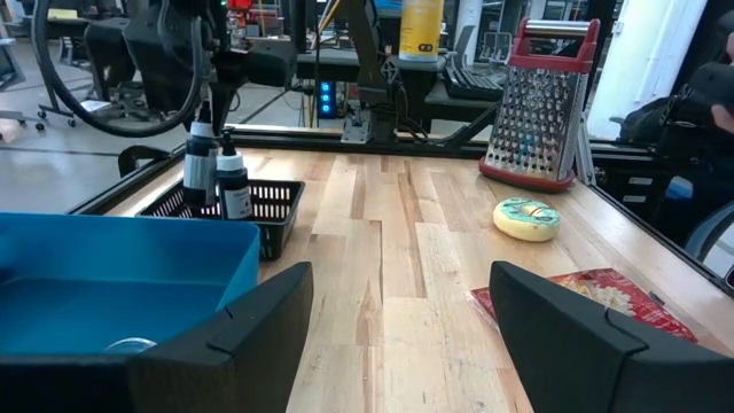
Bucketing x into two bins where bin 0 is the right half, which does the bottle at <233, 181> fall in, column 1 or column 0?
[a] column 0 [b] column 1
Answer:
[b]
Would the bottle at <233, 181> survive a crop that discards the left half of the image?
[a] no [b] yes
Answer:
[a]
